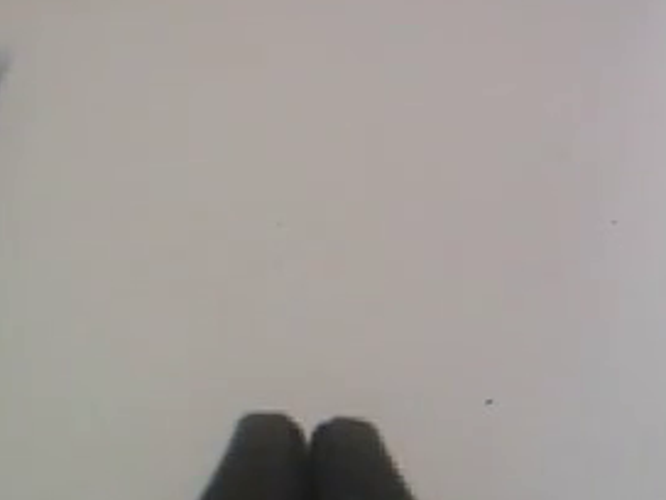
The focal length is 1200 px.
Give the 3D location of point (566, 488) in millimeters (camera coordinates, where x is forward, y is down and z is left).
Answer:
(317, 61, -60)

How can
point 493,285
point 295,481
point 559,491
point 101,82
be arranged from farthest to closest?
point 101,82, point 493,285, point 559,491, point 295,481

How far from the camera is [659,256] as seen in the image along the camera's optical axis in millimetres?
390

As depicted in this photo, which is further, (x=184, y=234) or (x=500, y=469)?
(x=184, y=234)

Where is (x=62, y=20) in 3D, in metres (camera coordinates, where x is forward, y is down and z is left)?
(0.494, -0.095, 0.112)

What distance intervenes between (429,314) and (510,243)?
0.04 meters

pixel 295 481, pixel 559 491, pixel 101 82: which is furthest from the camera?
pixel 101 82

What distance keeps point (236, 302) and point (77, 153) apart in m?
0.10

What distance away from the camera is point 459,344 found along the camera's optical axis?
35.6cm

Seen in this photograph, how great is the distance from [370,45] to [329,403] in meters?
0.20

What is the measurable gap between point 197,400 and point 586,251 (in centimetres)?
13.8

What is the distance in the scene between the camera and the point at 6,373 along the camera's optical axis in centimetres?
34.2

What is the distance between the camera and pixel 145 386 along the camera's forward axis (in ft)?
1.11

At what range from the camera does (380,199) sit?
40.8 centimetres

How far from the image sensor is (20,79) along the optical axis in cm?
45.9

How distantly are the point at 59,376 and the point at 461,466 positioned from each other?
11.5 centimetres

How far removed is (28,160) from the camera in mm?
419

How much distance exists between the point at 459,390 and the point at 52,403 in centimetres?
11.3

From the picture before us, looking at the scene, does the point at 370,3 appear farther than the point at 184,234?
Yes

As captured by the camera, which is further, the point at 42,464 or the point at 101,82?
the point at 101,82

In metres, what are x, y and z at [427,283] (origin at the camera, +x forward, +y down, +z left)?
(0.376, 0.010, -0.029)

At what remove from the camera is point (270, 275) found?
37.7 centimetres

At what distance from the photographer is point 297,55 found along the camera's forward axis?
0.48m
